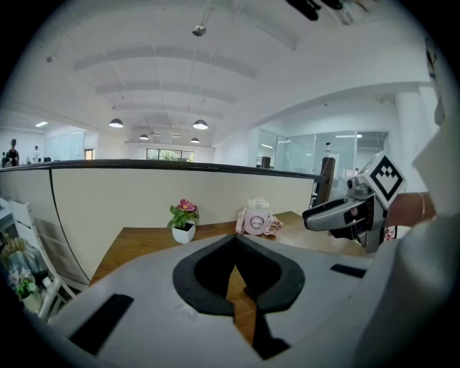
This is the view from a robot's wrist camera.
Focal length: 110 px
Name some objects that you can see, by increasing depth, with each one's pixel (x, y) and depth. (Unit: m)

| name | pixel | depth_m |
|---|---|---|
| potted pink flower | [185, 215] | 0.345 |
| black pendant lamp | [199, 124] | 3.128 |

